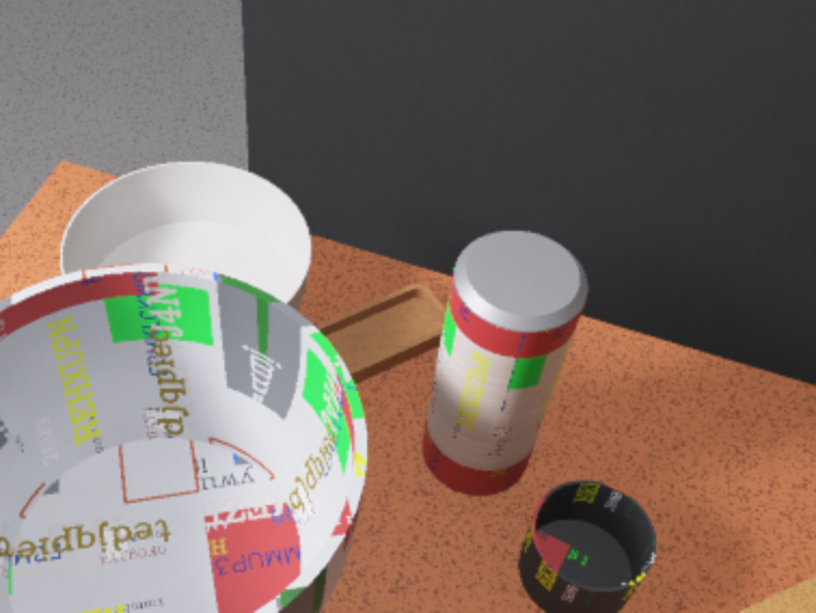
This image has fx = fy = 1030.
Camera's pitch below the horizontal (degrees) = 49
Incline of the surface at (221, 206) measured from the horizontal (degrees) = 80
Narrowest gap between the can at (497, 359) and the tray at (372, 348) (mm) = 39
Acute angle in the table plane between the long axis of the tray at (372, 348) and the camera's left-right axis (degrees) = 33
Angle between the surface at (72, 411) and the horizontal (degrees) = 72
